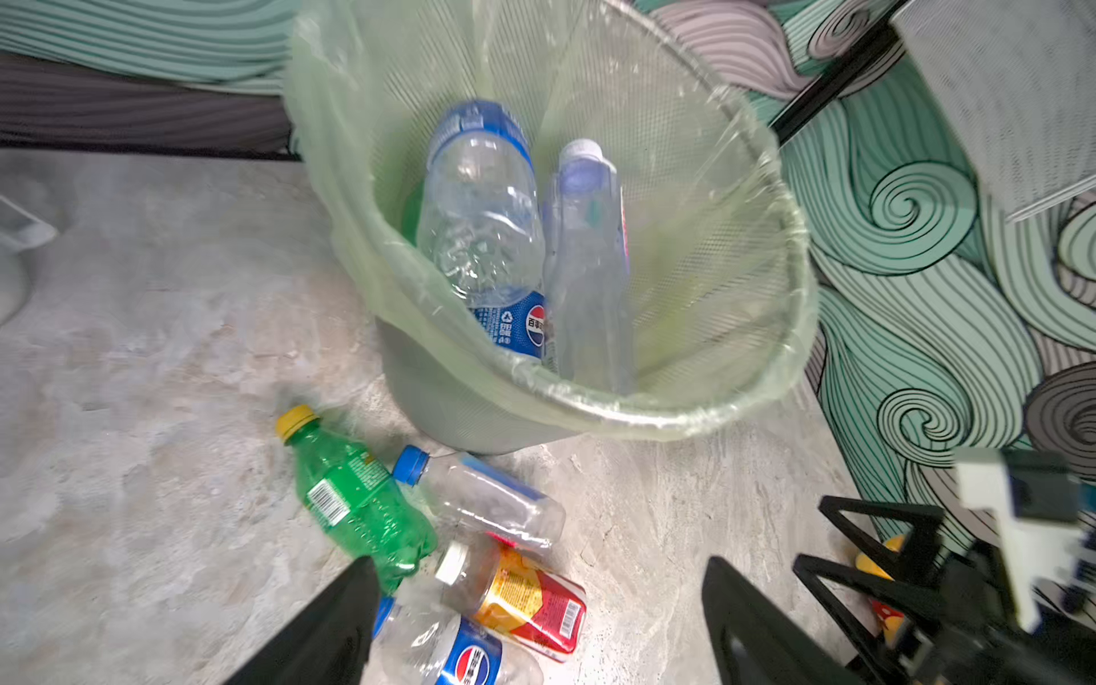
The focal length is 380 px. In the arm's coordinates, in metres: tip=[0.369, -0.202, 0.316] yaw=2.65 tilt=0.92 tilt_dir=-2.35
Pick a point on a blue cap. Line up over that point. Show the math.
Blue cap: pixel (412, 460)
Where the gripper would land: (426, 543)
Error right in the picture ≈ -0.017 m
Error up in the picture ≈ 0.062 m
Picture right, in the arm's axes = (cos(yaw), sin(yaw)) = (cos(2.65), sin(2.65)) = (-0.882, 0.472)
Picture up, in the arm's axes = (-sin(yaw), cos(yaw)) = (-0.472, -0.882)
Move = error right * picture right + error up * picture up = -0.017 * (-0.882, 0.472) + 0.062 * (-0.472, -0.882) = (-0.014, -0.063) m
Target = tip + move = (0.369, -0.202) + (-0.014, -0.063) = (0.355, -0.265) m
Length of the move = sqrt((-0.014)^2 + (-0.063)^2) = 0.065 m
Already lined up (within 0.02 m)? 0.065 >= 0.02, so no
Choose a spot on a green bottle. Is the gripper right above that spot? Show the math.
Green bottle: pixel (348, 491)
Where the gripper would land: (426, 543)
Error right in the picture ≈ -0.064 m
Error up in the picture ≈ 0.036 m
Picture right, in the arm's axes = (cos(yaw), sin(yaw)) = (cos(2.65), sin(2.65)) = (-0.882, 0.472)
Picture up, in the arm's axes = (-sin(yaw), cos(yaw)) = (-0.472, -0.882)
Move = error right * picture right + error up * picture up = -0.064 * (-0.882, 0.472) + 0.036 * (-0.472, -0.882) = (0.039, -0.062) m
Target = tip + move = (0.369, -0.202) + (0.039, -0.062) = (0.408, -0.264) m
Length of the move = sqrt(0.039^2 + (-0.062)^2) = 0.073 m
Lined up (within 0.02 m)? 0.073 >= 0.02, so no
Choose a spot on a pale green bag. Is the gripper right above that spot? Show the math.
Pale green bag: pixel (580, 65)
Where the gripper would land: (426, 543)
Error right in the picture ≈ 0.054 m
Error up in the picture ≈ 0.287 m
Picture right, in the arm's axes = (cos(yaw), sin(yaw)) = (cos(2.65), sin(2.65)) = (-0.882, 0.472)
Picture up, in the arm's axes = (-sin(yaw), cos(yaw)) = (-0.472, -0.882)
Move = error right * picture right + error up * picture up = 0.054 * (-0.882, 0.472) + 0.287 * (-0.472, -0.882) = (-0.183, -0.228) m
Target = tip + move = (0.369, -0.202) + (-0.183, -0.228) = (0.186, -0.430) m
Length of the move = sqrt((-0.183)^2 + (-0.228)^2) = 0.292 m
Lined up (within 0.02 m)? 0.292 >= 0.02, so no
